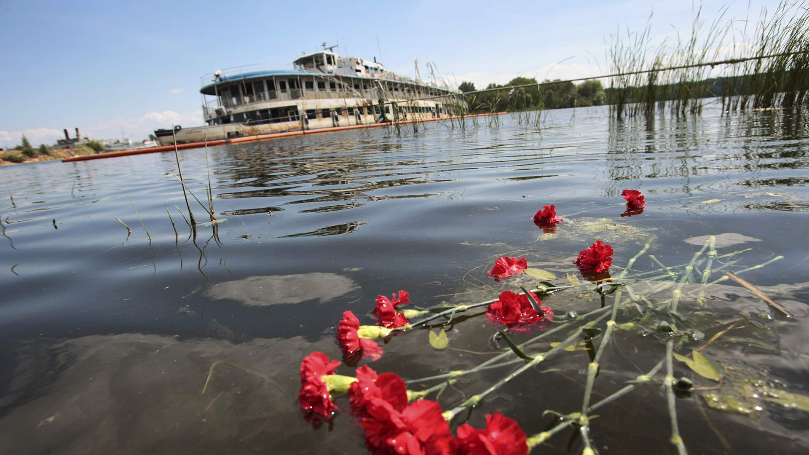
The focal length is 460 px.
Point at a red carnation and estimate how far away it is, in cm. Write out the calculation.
Pixel: (407, 429)
Edges: (362, 423), (451, 434)
Apparent size = √((451 − 362)² + (434 − 423)²) = 90 px
Actual size ≈ 6.5 cm
Depth = focal length × actual size / apparent size = 460 × 6.5 / 90 = 33.2 cm
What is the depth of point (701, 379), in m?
0.372
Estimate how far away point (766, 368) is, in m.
0.374
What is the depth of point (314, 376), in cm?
36.3
